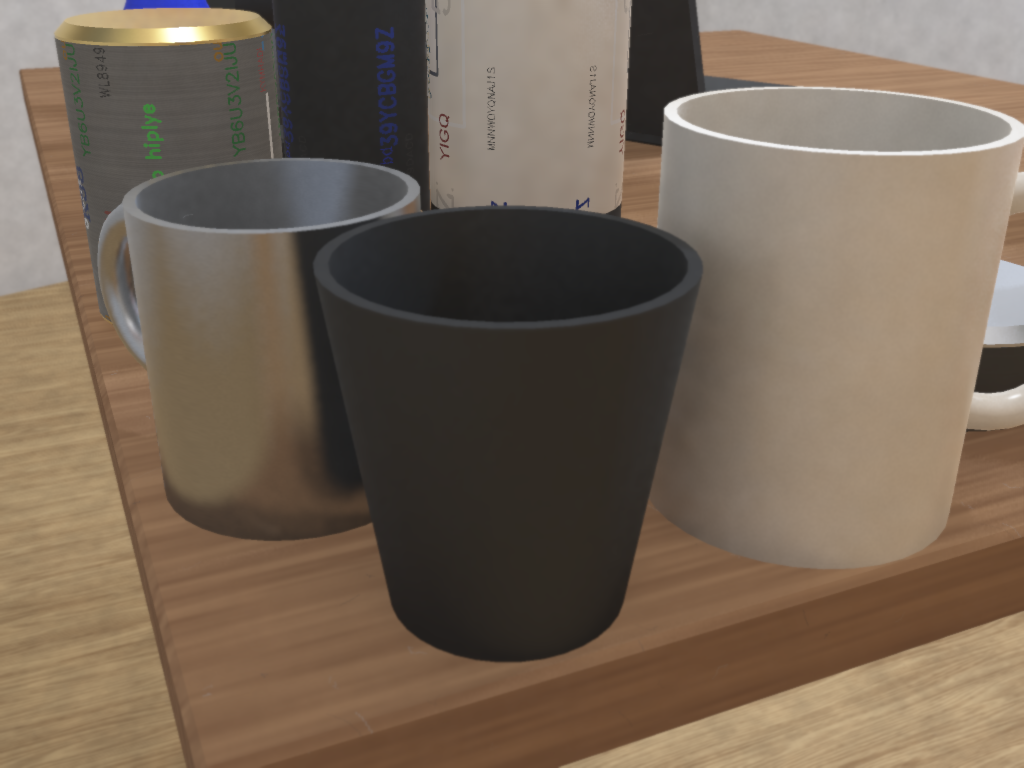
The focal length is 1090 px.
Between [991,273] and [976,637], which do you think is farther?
[976,637]

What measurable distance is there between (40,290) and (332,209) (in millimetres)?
3181

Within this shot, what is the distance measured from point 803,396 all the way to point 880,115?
0.310 ft

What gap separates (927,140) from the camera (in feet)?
0.947

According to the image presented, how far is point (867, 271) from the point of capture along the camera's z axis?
0.774 feet

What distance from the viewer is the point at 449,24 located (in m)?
0.381

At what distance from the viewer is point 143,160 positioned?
368mm

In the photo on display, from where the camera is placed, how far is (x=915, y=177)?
22.8cm

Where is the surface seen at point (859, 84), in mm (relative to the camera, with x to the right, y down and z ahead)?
(296, -255, 925)

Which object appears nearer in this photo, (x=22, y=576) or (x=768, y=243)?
(x=768, y=243)

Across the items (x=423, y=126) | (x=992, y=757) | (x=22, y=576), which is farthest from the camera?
(x=22, y=576)

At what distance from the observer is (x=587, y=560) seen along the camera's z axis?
22.6 centimetres

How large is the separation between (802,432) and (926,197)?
0.196 ft

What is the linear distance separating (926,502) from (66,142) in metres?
0.614

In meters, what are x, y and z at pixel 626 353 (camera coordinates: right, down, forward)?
(0.021, -0.006, 0.200)

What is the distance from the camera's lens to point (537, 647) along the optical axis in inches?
9.21

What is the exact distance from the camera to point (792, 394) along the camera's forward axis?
0.251 meters

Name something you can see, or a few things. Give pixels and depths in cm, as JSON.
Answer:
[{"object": "cup", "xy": [507, 411], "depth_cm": 19.9}]
